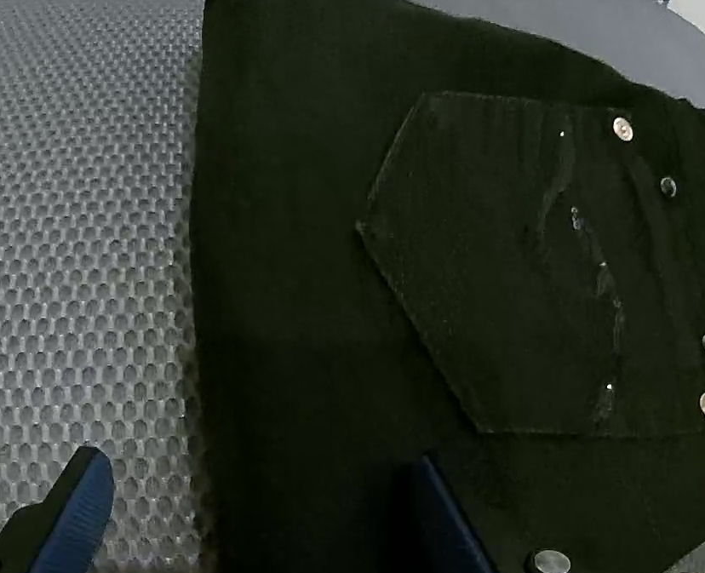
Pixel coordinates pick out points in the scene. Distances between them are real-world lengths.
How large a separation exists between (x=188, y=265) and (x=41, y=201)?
5.8 cm

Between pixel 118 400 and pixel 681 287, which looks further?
pixel 681 287

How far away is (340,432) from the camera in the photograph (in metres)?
0.117

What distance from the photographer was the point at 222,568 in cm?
11.3

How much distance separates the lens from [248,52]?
15.1 cm

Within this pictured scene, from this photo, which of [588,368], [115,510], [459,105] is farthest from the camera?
[459,105]

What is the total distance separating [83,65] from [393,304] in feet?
0.551

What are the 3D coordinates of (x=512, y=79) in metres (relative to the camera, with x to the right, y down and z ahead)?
(0.061, -0.076, 0.178)

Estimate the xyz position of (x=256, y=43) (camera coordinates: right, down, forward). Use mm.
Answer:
(-28, -77, 152)

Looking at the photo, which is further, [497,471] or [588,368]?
[588,368]

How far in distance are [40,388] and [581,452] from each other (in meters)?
0.153

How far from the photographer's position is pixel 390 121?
0.511 ft

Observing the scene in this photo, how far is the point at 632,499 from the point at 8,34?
0.309m

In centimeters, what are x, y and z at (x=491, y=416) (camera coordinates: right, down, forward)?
(3.6, 3.2, 12.9)

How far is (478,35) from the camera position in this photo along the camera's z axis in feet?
0.596

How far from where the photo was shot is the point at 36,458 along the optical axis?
4.50 inches

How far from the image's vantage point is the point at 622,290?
160 millimetres

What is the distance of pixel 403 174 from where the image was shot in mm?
150

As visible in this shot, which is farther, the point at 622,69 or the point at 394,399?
the point at 622,69

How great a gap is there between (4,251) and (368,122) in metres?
0.121

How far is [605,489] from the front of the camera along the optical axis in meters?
0.131

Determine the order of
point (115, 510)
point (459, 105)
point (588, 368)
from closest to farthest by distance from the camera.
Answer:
point (115, 510) → point (588, 368) → point (459, 105)

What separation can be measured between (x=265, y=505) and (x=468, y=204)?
0.330 ft
